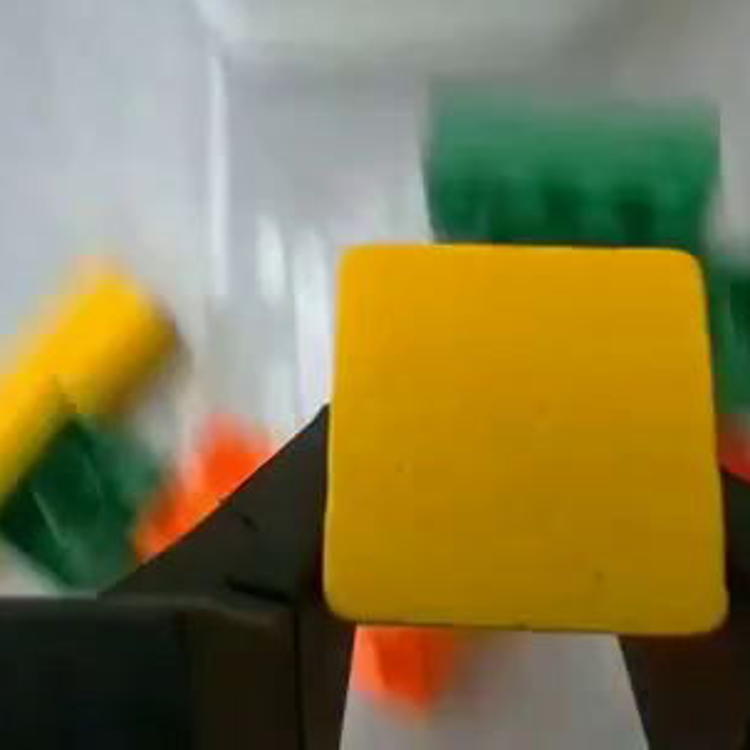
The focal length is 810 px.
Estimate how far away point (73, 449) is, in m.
0.174
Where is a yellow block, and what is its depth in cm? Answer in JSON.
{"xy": [525, 511], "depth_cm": 6.2}
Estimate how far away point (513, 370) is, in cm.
6.5
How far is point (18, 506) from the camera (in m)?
0.169
